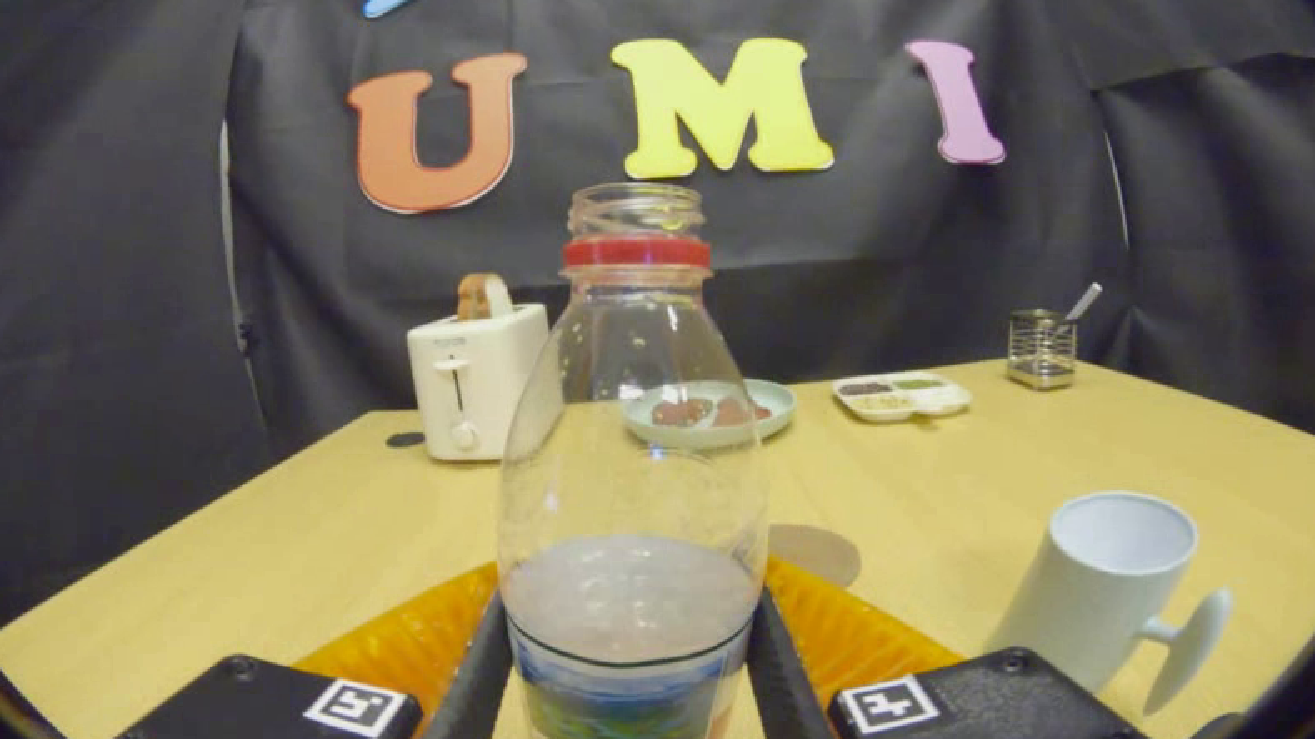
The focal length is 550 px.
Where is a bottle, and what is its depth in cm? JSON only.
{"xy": [629, 469], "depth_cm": 9.7}
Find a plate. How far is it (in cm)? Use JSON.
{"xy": [702, 436], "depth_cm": 10.0}
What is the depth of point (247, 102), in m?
0.738
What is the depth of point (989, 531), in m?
0.271
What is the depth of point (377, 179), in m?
0.797
